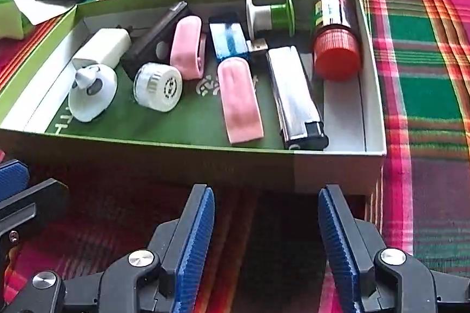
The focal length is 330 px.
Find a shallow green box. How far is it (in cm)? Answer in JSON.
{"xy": [17, 100], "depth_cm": 19.7}
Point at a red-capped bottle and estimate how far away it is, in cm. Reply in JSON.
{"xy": [336, 38], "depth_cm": 18.5}
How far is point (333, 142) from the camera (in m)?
0.173
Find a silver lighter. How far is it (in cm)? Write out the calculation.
Position in the image: (295, 97)
Edge pixels: (277, 105), (311, 95)
Apparent size = sqrt((311 - 277)**2 + (105 - 95)**2) = 35 px
Real size ~ 2.0 cm
Distance = focal length * real size / apparent size = 330 * 2.0 / 35 = 18.9 cm
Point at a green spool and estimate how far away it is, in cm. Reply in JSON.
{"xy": [273, 14], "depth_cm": 21.9}
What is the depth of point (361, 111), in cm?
18.5
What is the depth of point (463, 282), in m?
0.068
